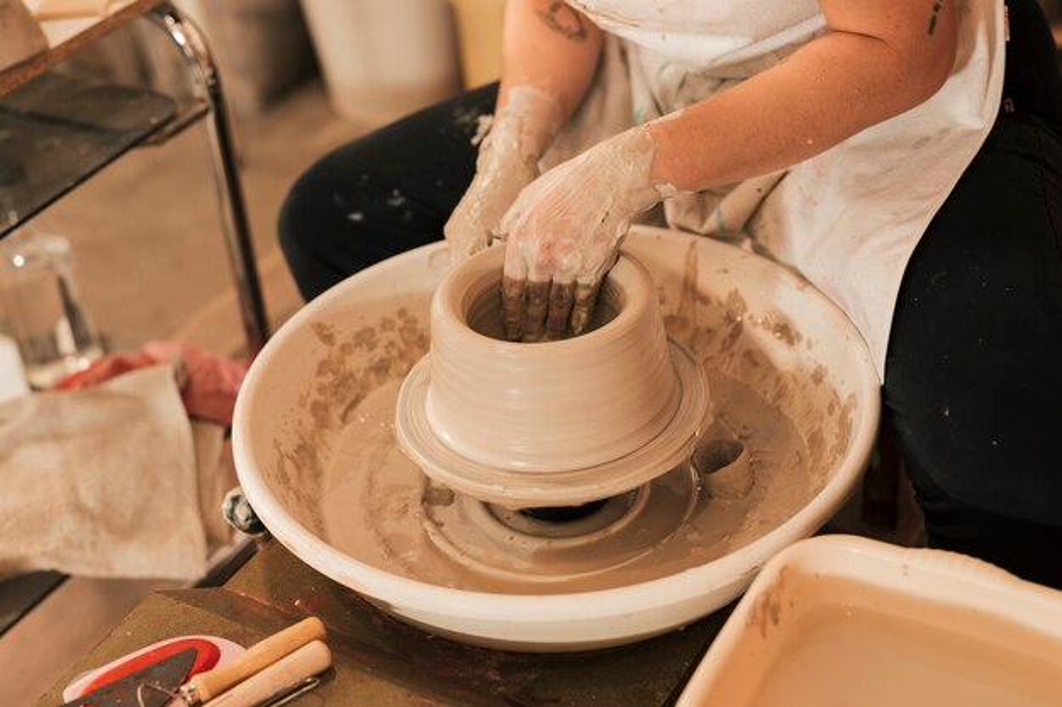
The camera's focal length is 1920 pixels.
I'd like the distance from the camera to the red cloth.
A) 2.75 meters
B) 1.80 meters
B

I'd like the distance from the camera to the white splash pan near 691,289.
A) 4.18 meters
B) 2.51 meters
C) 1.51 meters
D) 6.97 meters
C

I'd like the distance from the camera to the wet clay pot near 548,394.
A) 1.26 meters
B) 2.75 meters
A

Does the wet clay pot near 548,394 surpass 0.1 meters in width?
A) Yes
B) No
A

